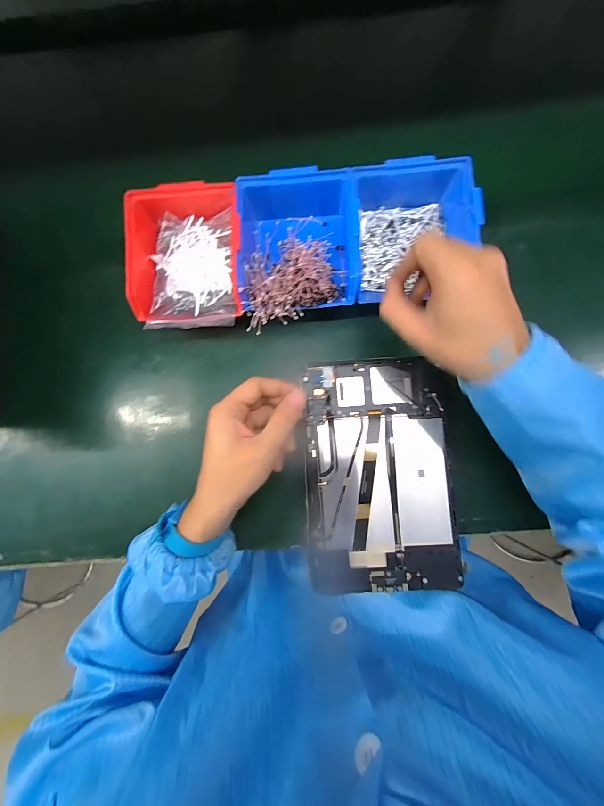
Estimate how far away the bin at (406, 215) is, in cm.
34.4
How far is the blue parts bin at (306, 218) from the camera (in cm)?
35.2
